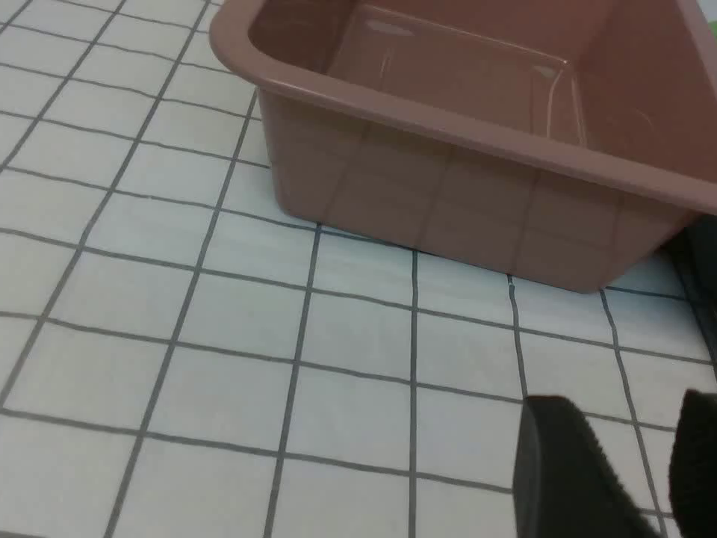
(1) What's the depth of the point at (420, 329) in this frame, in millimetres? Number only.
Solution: 290
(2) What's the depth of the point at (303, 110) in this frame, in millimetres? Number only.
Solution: 255
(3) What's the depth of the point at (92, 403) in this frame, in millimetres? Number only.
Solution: 233
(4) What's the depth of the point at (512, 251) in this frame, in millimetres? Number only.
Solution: 305
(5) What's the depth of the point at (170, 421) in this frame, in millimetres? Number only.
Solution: 235
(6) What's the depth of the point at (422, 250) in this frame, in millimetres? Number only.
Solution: 320
